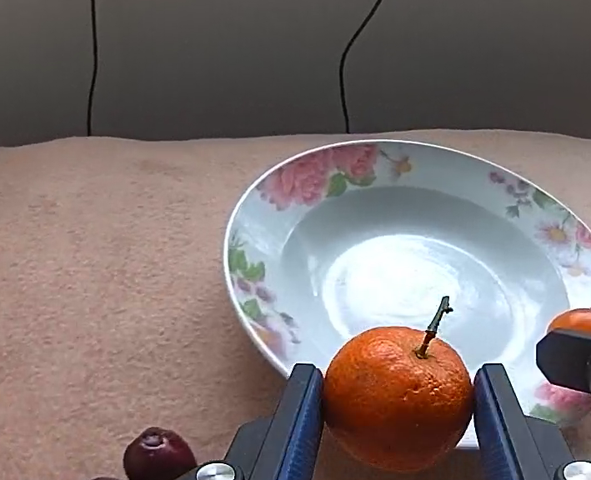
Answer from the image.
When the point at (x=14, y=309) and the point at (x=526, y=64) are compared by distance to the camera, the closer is the point at (x=14, y=309).
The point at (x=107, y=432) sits 17.0 cm from the camera.
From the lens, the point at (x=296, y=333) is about 18.5 cm away.
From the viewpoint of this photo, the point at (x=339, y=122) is 48.6 cm away.
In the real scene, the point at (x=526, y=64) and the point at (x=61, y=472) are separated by 53.5 cm, point to point.
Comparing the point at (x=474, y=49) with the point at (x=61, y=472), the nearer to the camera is the point at (x=61, y=472).
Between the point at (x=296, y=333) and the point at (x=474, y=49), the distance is 39.6 cm.
